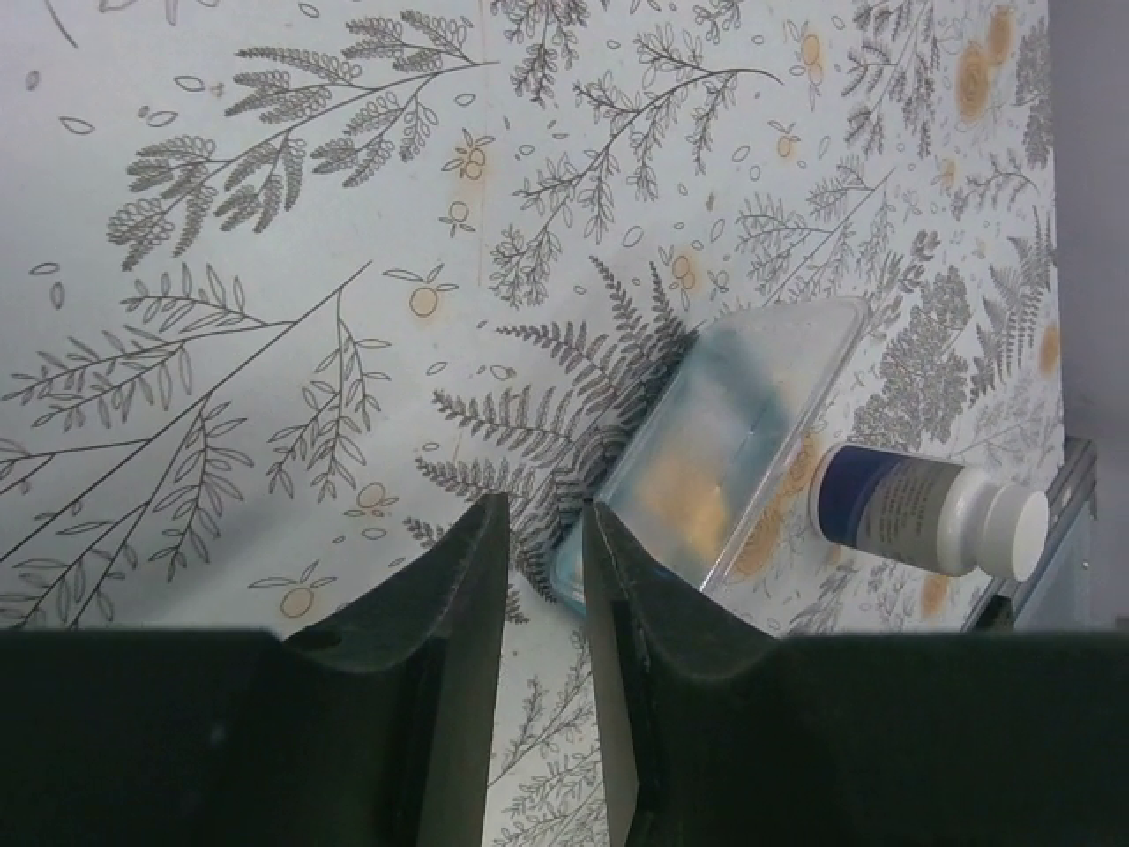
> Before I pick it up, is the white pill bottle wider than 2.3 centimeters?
Yes.
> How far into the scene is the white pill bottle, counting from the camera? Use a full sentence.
From the viewpoint of this photo, the white pill bottle is 28.7 centimeters away.
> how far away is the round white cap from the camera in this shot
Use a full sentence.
From the viewpoint of this photo, the round white cap is 26.9 centimeters away.
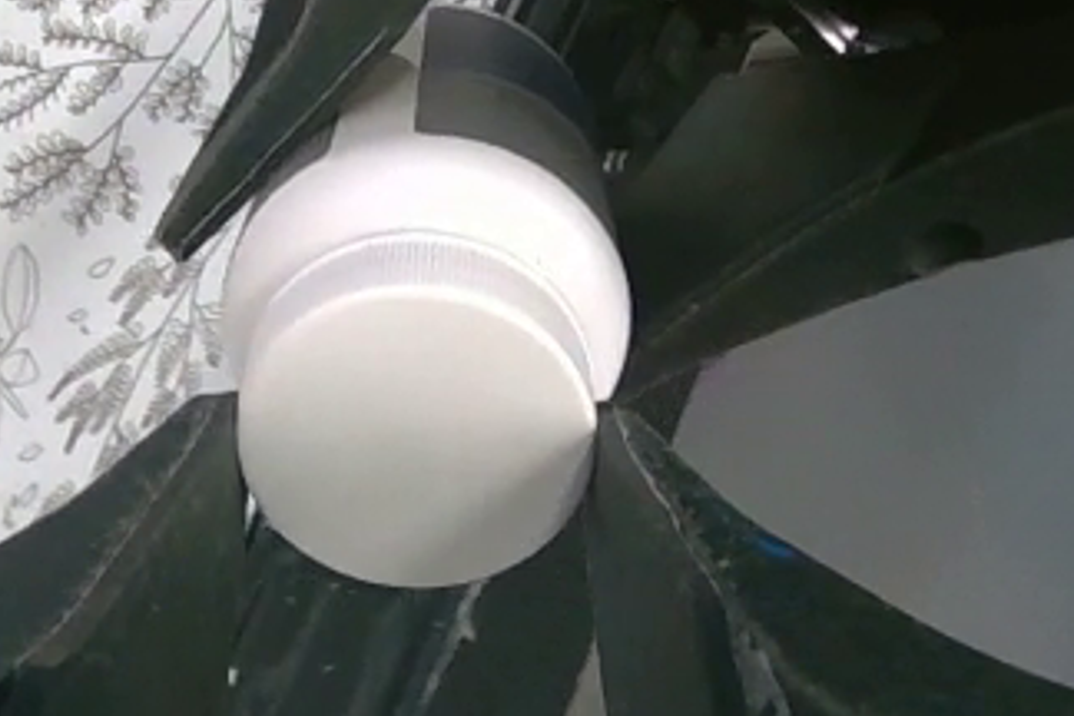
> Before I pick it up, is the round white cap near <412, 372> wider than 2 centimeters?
Yes.
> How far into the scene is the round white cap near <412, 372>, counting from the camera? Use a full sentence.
From the viewpoint of this photo, the round white cap near <412, 372> is 13.5 centimeters away.
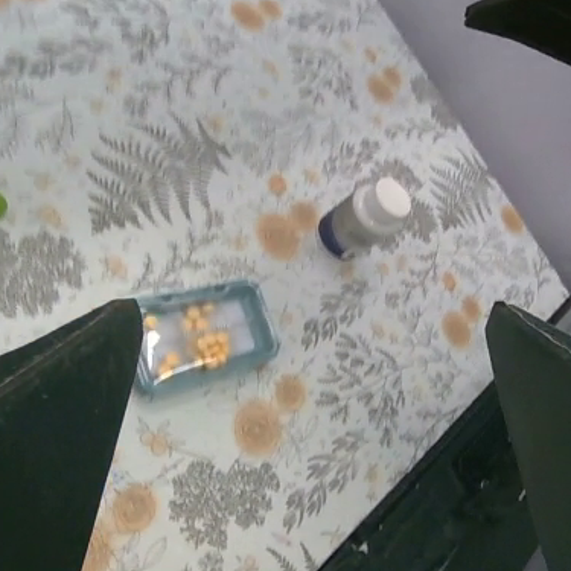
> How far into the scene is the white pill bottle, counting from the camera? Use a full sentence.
From the viewpoint of this photo, the white pill bottle is 50.8 centimeters away.
